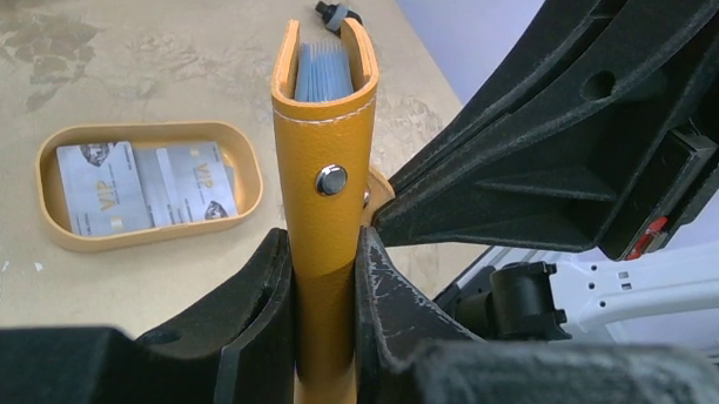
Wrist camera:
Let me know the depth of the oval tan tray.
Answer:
48.6 cm
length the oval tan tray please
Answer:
19.2 cm
